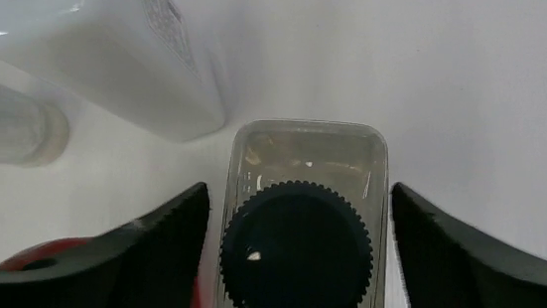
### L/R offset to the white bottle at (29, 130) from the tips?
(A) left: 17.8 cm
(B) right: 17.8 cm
A

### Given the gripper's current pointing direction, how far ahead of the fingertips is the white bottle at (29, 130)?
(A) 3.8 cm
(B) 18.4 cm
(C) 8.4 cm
C

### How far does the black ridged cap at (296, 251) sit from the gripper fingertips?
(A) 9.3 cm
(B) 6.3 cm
B

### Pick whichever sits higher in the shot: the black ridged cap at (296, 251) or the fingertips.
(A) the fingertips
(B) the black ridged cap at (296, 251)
A

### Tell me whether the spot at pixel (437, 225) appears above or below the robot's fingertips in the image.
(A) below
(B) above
A

